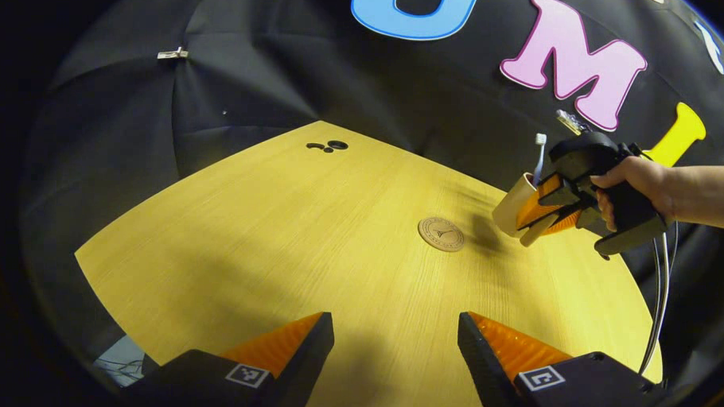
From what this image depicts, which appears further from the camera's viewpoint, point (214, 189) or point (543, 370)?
point (214, 189)

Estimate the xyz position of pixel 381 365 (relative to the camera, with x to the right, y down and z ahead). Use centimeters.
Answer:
(1.2, 17.9, 20.2)

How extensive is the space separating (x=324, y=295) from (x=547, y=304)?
1.147 ft

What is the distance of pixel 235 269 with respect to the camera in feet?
0.852

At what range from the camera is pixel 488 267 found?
0.361 metres

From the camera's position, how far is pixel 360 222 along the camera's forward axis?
1.274ft

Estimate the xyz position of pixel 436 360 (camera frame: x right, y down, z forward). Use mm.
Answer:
(71, 190, 214)

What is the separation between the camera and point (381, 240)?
36.6cm

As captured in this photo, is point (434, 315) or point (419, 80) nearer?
point (434, 315)

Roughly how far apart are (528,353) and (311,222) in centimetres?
32.1

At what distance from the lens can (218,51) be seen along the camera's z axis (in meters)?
0.493

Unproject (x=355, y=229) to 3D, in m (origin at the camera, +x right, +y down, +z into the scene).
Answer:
(-0.010, 0.043, 0.372)

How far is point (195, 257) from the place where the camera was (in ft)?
0.830

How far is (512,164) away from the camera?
0.596 metres

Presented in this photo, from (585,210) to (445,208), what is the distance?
27.5 cm

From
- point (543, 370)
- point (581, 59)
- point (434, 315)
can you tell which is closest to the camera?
point (543, 370)

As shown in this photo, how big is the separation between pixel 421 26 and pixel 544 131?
425mm

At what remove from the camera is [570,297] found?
0.320 metres

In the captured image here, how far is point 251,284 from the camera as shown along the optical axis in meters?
0.251

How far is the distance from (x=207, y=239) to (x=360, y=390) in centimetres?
26.2

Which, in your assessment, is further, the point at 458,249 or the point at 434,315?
the point at 458,249

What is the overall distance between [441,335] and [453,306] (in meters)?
0.054

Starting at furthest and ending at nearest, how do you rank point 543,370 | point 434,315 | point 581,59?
1. point 581,59
2. point 434,315
3. point 543,370
